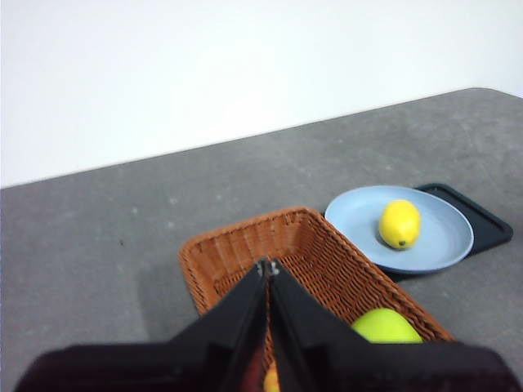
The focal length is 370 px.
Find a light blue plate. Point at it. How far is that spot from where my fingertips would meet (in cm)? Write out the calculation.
Where the fingertips would meet: pixel (267, 271), depth ≈ 13.3 cm
Light blue plate: pixel (445, 238), depth ≈ 53.0 cm
Forward = object depth − fingertip depth = 53.0 − 13.3 = 39.7 cm
Right of the fingertips ≈ 25.3 cm
Down from the fingertips ≈ 3.3 cm
Total distance = √(forward² + right² + down²) = √(39.7² + 25.3² + 3.3²) = 47.2 cm
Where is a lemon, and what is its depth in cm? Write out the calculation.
Pixel: (400, 222)
Edge pixels: (392, 247), (407, 201)
Size in pixels = √((407 − 392)² + (247 − 201)²) = 48 px
Physical size ≈ 7.1 cm
Distance from the camera = focal length × physical size / size in pixels = 370 × 7.1 / 48 = 54.7 cm
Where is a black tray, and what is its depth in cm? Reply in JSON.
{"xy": [493, 232], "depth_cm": 54.4}
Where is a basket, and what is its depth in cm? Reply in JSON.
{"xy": [297, 236], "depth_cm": 51.5}
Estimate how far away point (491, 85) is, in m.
1.09
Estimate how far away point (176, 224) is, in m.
0.60
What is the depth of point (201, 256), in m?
0.46
